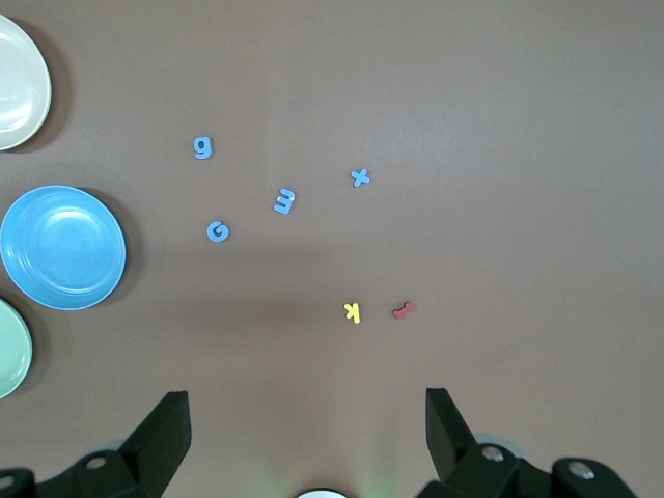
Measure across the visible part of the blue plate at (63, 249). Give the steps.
True size ≈ 19.7 cm
Opposite edges: (62, 186), (62, 309)
Size in pixels = 309 − 186 = 123 px
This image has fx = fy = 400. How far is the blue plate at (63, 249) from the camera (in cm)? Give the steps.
Distance = focal length × true size / size in pixels = 400 × 19.7 / 123 = 64.1 cm
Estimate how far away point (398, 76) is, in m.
0.598
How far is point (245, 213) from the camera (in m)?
0.634
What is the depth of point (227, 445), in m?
0.699
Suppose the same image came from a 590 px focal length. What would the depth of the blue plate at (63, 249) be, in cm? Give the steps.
Distance = focal length × true size / size in pixels = 590 × 19.7 / 123 = 94.5 cm
